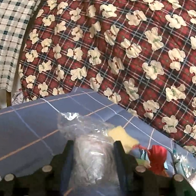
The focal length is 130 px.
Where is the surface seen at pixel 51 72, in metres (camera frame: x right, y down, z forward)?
(-0.229, -0.135, 0.615)

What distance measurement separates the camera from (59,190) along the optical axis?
57mm

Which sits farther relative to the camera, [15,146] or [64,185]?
[15,146]

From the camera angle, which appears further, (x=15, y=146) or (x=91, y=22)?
(x=91, y=22)

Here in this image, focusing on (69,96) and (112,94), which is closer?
(69,96)

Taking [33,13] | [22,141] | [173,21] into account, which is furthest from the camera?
[33,13]

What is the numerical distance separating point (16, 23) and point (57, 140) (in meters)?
0.660

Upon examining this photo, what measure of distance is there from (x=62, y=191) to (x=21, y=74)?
2.384 feet

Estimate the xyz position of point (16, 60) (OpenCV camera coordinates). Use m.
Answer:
(-0.447, -0.223, 0.601)

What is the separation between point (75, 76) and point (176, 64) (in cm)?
41.8

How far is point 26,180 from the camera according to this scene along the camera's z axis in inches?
2.41

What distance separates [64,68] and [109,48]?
23.1 cm

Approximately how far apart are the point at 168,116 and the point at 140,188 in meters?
0.420

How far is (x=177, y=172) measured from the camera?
0.250m

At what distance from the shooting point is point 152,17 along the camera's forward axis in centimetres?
36.7

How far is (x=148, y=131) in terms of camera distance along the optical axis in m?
0.406

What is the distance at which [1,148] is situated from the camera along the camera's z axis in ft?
0.439

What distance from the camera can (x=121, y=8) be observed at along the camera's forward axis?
1.338 feet

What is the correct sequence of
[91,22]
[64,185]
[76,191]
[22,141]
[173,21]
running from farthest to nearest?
1. [91,22]
2. [173,21]
3. [22,141]
4. [76,191]
5. [64,185]

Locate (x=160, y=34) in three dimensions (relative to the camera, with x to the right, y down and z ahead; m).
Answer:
(0.214, -0.221, 0.369)

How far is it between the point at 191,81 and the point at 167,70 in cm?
9.5

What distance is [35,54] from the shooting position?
0.608 meters

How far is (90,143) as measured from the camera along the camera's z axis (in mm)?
116
